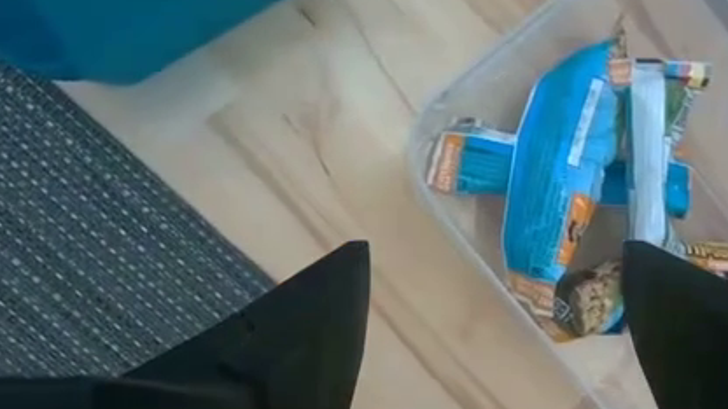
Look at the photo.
Please report the distance between the lens and pixel (569, 317). [mm] Number only.
225

Please report the distance between the lens and pixel (275, 90). [mm] Number only.
264

Please report the distance between the lens and pixel (343, 257). [mm] Number only.
99

